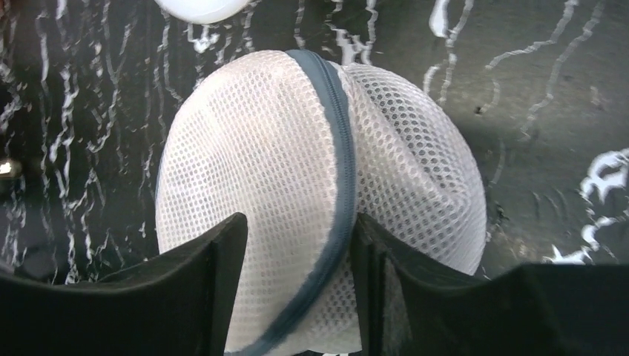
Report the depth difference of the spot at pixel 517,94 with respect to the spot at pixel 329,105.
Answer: It's 44 mm deeper.
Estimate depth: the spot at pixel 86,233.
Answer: 370 mm or so.
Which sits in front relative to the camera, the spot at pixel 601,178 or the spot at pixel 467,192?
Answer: The spot at pixel 467,192 is closer to the camera.
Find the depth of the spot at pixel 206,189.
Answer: Somewhere near 190 mm.
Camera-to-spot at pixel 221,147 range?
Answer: 174 mm.
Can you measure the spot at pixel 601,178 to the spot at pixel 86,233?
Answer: That's roughly 468 mm.
